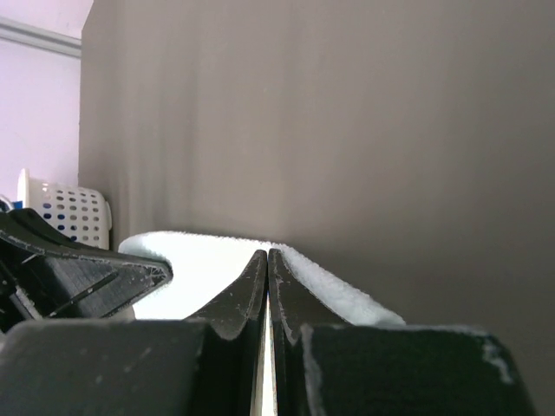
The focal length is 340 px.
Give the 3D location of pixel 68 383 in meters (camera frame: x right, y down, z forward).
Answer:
(-0.018, 0.015, 0.030)

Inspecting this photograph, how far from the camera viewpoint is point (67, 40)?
65.3cm

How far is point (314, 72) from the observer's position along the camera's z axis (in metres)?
0.139

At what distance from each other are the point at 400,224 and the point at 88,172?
55.2 cm

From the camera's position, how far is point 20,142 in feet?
2.066

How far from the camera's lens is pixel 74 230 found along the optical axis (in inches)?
14.52

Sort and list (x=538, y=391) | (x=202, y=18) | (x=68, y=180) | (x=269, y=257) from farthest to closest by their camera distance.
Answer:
(x=68, y=180)
(x=202, y=18)
(x=269, y=257)
(x=538, y=391)

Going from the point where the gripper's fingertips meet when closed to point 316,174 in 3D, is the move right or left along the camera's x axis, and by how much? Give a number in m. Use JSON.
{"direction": "right", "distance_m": 0.019}

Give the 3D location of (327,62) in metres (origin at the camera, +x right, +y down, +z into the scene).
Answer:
(0.020, -0.058, 0.133)

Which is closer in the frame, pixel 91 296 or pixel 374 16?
pixel 374 16

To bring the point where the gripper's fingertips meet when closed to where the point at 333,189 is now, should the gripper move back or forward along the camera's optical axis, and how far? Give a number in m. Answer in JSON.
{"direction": "back", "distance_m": 0.019}

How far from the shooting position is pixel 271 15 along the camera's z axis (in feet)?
0.534

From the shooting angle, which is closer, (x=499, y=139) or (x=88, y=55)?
(x=499, y=139)

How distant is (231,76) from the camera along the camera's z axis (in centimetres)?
19.3

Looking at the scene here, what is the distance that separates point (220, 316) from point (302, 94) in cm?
10.3

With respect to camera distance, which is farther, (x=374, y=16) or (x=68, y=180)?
(x=68, y=180)

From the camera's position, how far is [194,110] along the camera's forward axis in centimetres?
23.0

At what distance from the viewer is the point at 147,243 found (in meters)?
0.260

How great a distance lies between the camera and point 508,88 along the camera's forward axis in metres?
0.084

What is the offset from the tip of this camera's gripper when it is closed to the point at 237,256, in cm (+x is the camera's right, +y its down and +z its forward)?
(-1.8, 0.4, 3.1)

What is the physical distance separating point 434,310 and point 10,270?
250mm

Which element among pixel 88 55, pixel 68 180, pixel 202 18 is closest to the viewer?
pixel 202 18

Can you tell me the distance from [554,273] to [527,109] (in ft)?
0.128

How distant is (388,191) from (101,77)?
50.0cm

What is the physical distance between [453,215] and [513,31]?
48 millimetres

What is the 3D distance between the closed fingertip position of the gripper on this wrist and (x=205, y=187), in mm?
86

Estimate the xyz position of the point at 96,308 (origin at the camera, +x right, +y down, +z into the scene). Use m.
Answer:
(-0.126, 0.069, 0.235)
